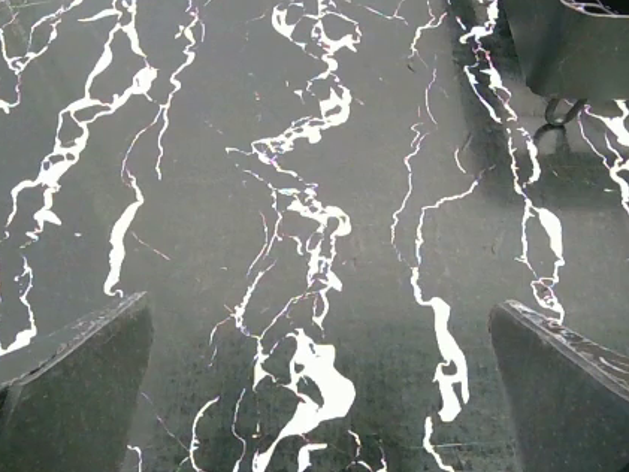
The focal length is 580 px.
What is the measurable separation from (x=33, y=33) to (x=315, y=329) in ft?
0.81

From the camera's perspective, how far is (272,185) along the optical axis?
281mm

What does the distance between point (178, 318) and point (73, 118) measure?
0.434ft

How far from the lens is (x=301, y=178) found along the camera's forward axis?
28.4 cm

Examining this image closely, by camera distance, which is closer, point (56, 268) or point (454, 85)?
point (56, 268)

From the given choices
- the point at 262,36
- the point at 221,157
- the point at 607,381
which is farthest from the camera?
the point at 262,36

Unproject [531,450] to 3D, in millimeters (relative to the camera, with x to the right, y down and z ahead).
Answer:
(47, 46, 123)

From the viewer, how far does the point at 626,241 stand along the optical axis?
0.867 feet

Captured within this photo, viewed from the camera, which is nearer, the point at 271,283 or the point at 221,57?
the point at 271,283

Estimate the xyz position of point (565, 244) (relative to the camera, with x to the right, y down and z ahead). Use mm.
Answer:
(115, 4, 263)

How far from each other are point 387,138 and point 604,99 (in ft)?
0.35

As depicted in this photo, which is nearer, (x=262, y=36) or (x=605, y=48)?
(x=605, y=48)

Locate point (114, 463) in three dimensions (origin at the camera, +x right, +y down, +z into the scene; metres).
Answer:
(-0.043, 0.048, 0.124)

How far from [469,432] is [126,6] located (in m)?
0.30

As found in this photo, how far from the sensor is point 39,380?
0.09 meters

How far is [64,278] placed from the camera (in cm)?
25.5

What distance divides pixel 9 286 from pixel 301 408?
13.7cm

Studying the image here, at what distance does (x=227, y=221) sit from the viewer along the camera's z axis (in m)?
0.27

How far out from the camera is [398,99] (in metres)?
0.31

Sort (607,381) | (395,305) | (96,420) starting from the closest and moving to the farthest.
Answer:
1. (607,381)
2. (96,420)
3. (395,305)

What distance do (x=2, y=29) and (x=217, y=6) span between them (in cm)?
12.5

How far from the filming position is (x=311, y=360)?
23.4 cm

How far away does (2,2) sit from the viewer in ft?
1.17
